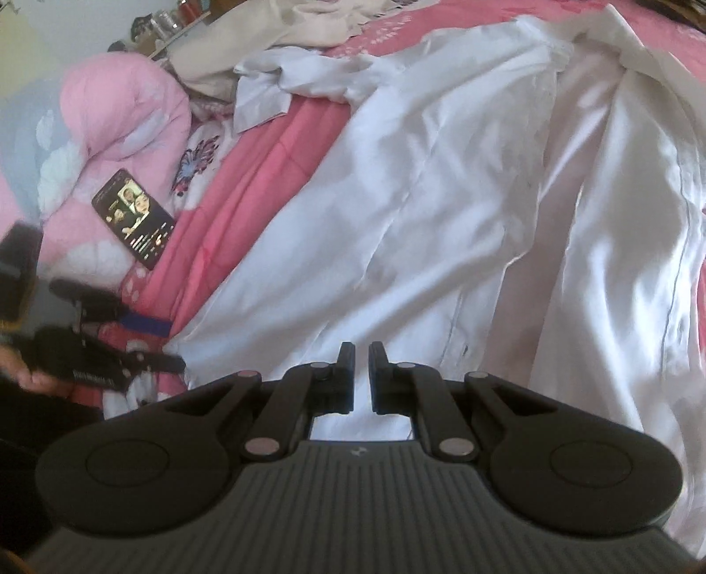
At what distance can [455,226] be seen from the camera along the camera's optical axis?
22.9 cm

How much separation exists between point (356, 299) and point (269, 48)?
48.5 cm

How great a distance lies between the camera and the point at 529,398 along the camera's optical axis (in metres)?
0.072

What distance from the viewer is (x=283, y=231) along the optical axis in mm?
287

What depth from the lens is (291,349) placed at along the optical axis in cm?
22.7

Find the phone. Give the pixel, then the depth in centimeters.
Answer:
(134,218), 39.0 centimeters

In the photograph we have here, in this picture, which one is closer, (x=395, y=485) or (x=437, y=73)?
(x=395, y=485)

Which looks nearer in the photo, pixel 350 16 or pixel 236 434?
pixel 236 434

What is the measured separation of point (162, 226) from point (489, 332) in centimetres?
43.1

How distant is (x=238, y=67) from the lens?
1.437 feet

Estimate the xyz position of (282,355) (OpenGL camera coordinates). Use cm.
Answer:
(-5.5, -5.5, -22.8)

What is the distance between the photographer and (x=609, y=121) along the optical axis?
8.17 inches

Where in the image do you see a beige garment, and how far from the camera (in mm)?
[274,31], 446 mm

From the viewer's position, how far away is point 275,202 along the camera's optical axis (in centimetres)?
32.4

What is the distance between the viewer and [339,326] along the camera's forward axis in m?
0.221

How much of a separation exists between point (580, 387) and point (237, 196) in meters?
0.368

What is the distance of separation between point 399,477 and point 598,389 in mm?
145

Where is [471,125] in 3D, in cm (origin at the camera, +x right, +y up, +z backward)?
(10.6, 14.4, -27.5)

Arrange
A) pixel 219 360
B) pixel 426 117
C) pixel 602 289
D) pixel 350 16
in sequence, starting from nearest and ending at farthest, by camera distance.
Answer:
pixel 602 289 < pixel 219 360 < pixel 426 117 < pixel 350 16

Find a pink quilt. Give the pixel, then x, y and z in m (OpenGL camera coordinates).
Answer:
[110,123], at (-0.354, 0.220, -0.331)
